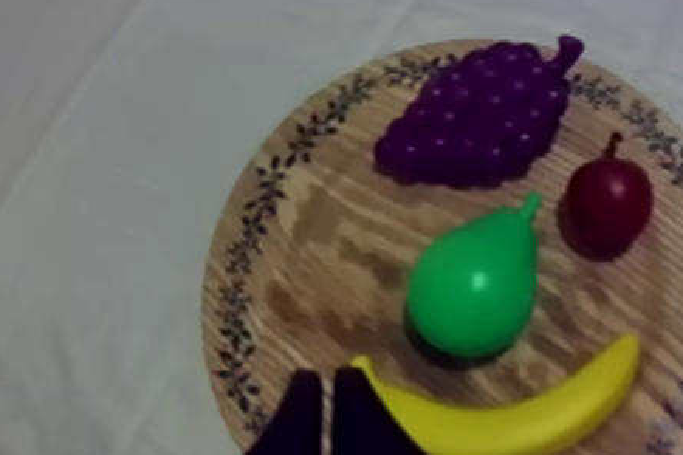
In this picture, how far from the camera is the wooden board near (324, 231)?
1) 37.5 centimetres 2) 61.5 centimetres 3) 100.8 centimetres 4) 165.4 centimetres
1
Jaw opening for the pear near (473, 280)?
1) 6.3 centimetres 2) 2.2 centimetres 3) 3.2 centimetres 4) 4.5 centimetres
1
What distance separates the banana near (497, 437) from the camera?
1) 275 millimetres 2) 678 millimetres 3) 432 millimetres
1
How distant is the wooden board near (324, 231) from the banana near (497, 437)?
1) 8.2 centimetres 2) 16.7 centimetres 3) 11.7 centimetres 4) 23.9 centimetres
2
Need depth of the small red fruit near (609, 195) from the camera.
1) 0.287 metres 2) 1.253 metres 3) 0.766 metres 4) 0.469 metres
1
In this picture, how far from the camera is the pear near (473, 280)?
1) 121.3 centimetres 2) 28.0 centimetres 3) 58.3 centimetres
2
